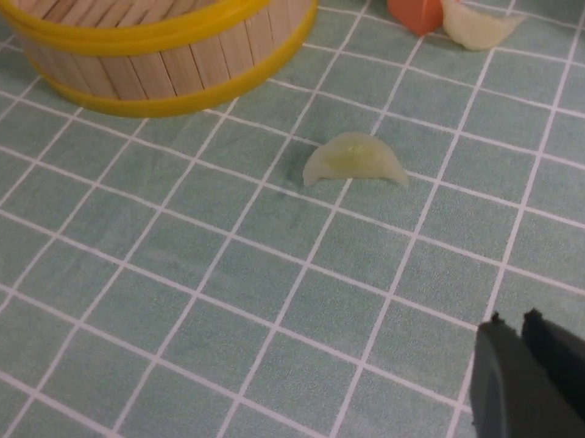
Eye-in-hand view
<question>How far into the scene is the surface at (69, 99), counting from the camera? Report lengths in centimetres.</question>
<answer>38.8 centimetres</answer>
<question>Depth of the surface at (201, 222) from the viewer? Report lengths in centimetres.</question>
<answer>32.9 centimetres</answer>
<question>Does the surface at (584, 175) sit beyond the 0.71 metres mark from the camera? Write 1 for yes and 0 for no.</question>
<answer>0</answer>
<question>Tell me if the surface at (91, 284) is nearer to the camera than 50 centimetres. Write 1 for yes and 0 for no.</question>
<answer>1</answer>
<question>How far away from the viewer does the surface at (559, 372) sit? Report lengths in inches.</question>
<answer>3.5 inches</answer>
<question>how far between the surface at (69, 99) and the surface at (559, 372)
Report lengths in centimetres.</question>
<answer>37.4 centimetres</answer>
